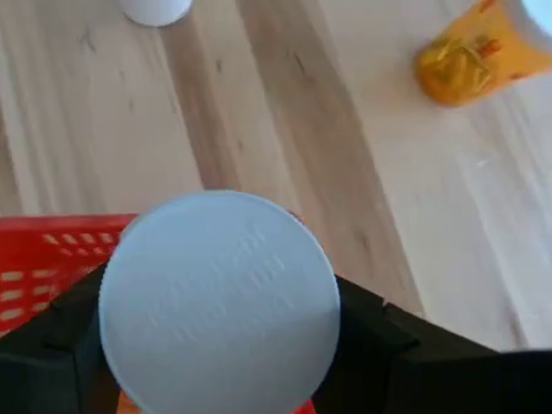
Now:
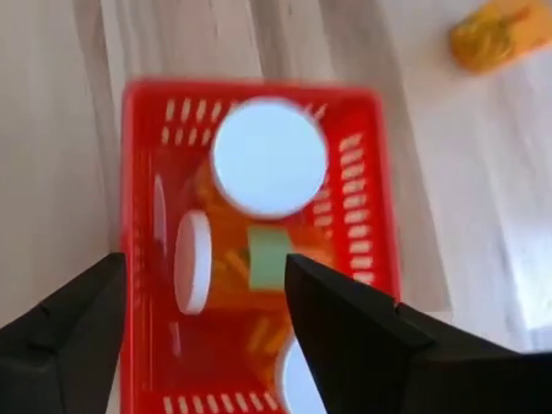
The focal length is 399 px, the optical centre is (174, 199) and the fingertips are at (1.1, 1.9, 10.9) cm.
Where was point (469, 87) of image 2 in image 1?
[446, 119]
